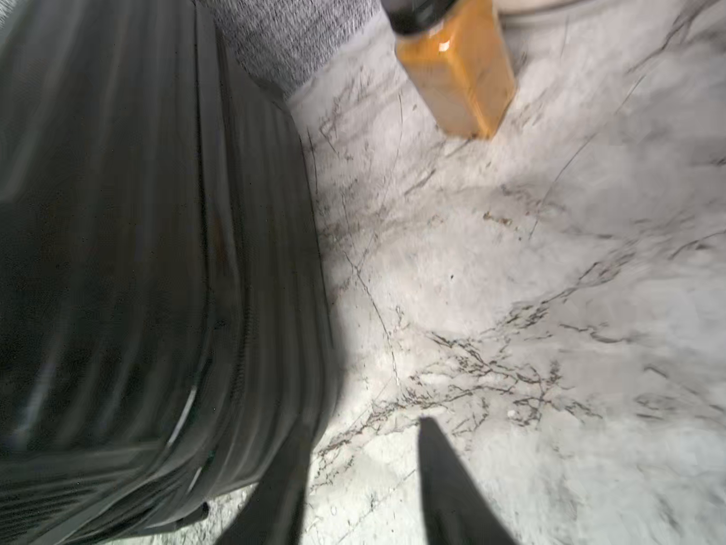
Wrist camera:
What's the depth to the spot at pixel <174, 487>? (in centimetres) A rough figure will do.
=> 15 centimetres
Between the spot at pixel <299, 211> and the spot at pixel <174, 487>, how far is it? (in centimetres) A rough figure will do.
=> 20 centimetres
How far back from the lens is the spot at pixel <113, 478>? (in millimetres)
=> 120 millimetres
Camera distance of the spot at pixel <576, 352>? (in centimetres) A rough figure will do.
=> 16 centimetres
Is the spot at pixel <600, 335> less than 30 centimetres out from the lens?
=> yes
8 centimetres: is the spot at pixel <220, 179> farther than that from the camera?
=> yes
